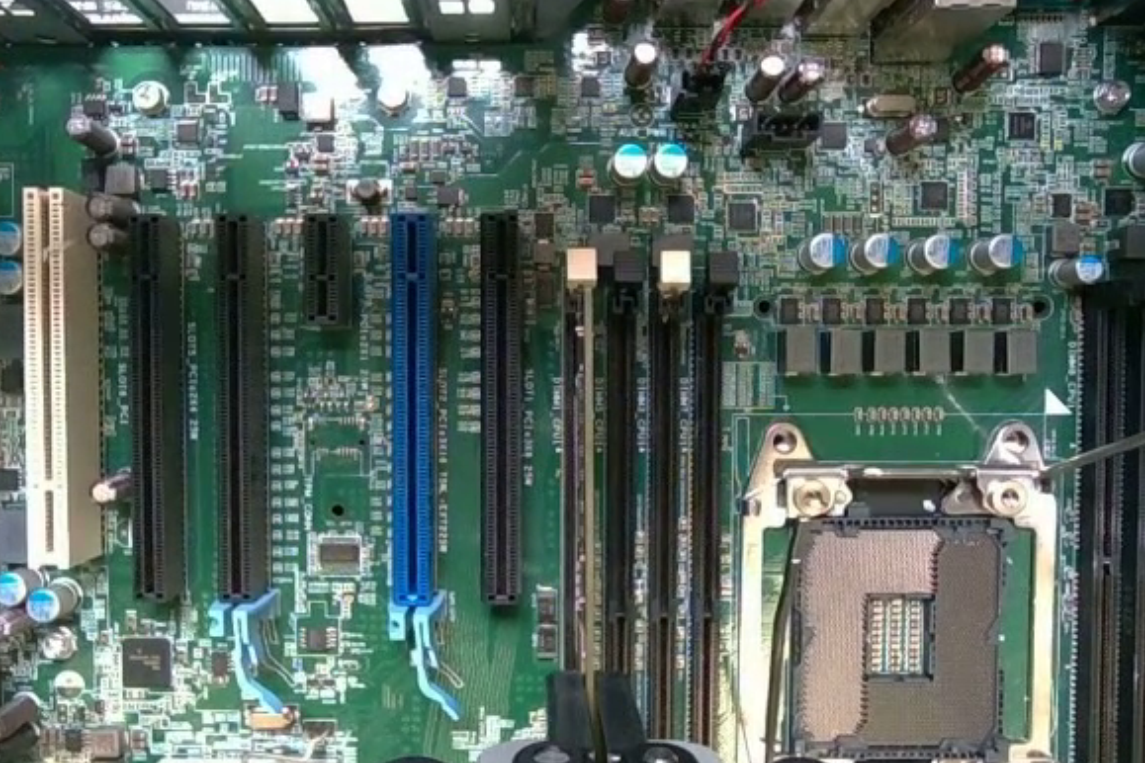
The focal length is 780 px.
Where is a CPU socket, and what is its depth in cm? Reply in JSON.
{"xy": [894, 637], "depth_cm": 18.7}
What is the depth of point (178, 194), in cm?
18.7
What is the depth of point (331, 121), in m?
0.186
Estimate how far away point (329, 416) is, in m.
0.188
